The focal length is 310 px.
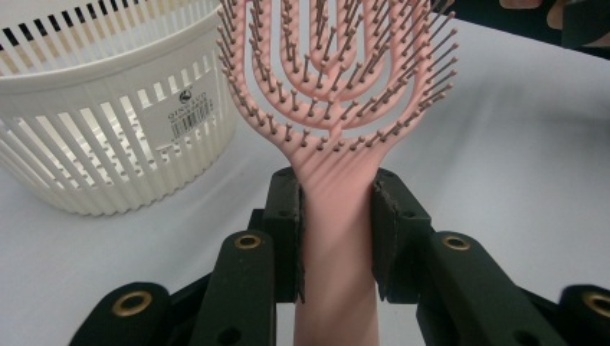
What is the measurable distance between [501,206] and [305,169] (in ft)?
0.662

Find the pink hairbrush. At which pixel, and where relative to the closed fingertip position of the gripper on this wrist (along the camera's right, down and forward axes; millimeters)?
[338, 92], offset (-1, -27, -36)

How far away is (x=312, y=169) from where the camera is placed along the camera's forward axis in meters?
0.082

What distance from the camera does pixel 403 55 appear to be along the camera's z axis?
0.285 ft

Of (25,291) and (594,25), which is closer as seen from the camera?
(594,25)

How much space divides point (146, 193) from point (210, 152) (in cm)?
4.9

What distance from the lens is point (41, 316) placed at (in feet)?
0.506

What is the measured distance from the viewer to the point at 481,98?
312 mm

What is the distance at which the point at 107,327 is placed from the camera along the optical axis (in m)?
0.050

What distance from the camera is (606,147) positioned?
0.276m

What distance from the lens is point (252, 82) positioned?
30.1 cm

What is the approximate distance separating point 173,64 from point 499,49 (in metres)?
0.398

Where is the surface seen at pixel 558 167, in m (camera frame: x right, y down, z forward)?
(0.208, -0.004, 0.254)

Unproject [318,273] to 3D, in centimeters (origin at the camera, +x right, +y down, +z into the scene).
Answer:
(0.4, 2.7, 8.3)

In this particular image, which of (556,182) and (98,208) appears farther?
(556,182)

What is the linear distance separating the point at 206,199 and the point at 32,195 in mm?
110

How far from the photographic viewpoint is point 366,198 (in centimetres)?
8.5

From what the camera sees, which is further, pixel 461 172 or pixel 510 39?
pixel 510 39
